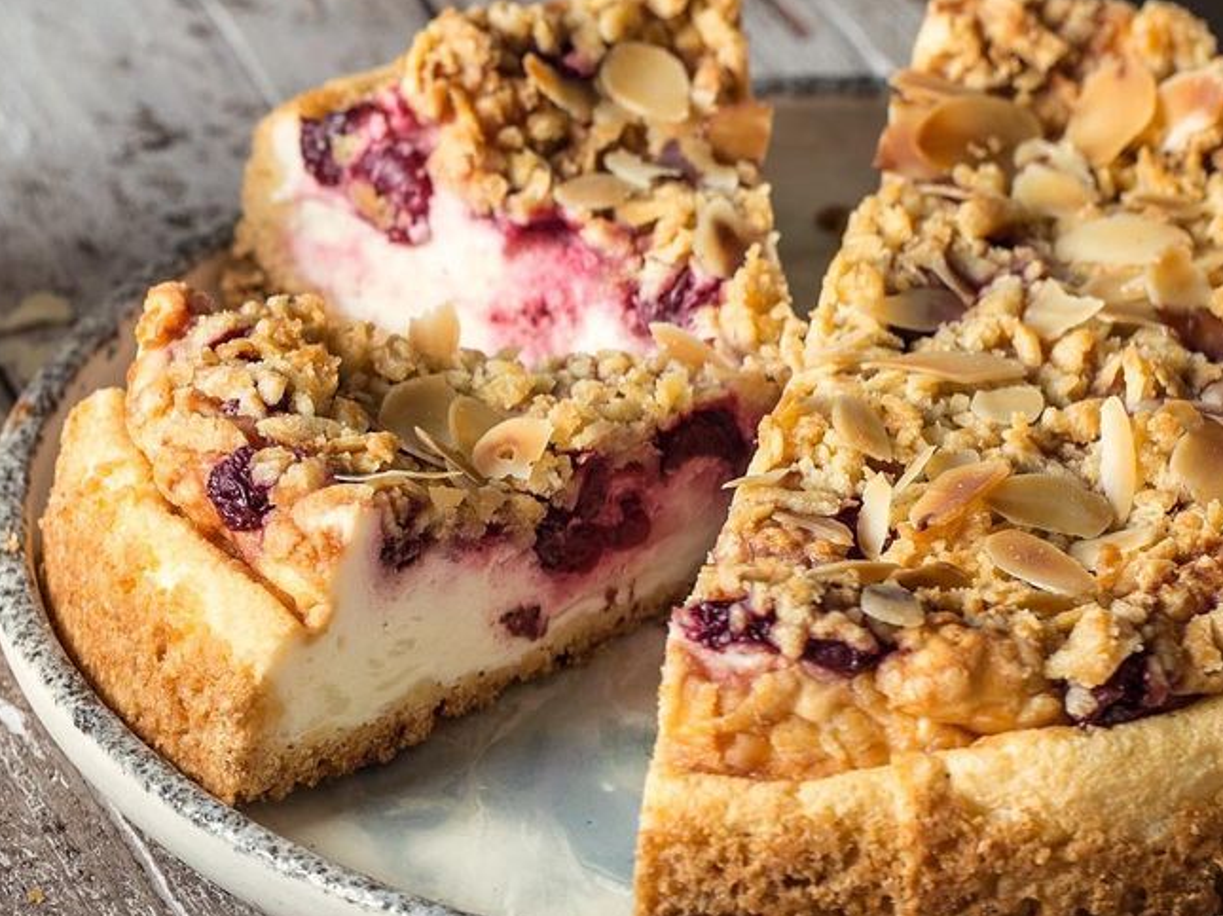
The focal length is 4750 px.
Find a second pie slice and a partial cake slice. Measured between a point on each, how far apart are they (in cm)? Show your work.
Second pie slice: at (539, 175), depth ≈ 77.5 cm
Partial cake slice: at (365, 526), depth ≈ 70.0 cm
Gap in the image plane ≈ 5.9 cm
Depth gap = 77.5 - 70.0 = 7.5 cm
Straight-line distance = √(gap in the image plane² + depth gap²) = √(5.9² + 7.5²) = 9.5 cm
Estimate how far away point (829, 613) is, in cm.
68.4
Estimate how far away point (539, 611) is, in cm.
73.6
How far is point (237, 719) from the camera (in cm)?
69.8
